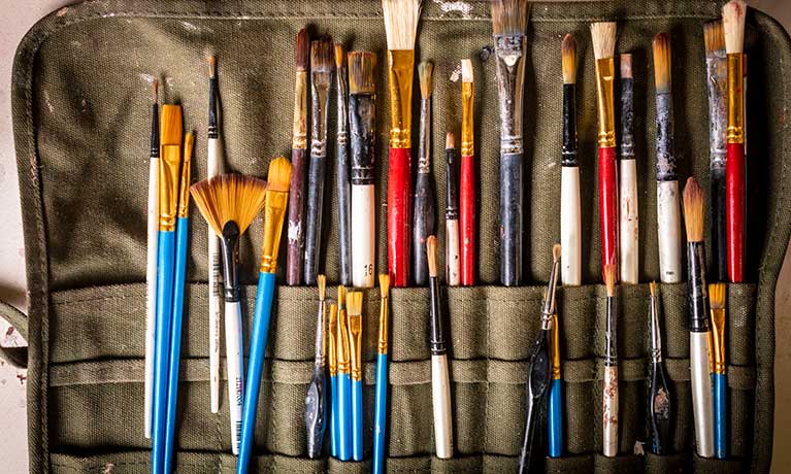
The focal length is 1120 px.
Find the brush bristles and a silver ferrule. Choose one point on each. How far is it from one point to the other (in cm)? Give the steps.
Brush bristles: at (229, 200), depth ~ 54.7 cm
Silver ferrule: at (511, 89), depth ~ 55.2 cm
Gap across the image ~ 14.9 cm
Depth gap = 55.2 - 54.7 = 0.5 cm
Total distance = sqrt(gap across the image**2 + depth gap**2) = sqrt(14.9**2 + 0.5**2) = 14.9 cm
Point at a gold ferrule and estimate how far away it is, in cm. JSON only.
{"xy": [400, 96], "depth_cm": 55.2}
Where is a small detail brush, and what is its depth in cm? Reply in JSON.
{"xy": [424, 176], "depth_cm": 55.3}
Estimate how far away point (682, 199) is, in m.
0.558
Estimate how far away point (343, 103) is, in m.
0.553
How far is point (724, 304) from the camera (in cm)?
55.3
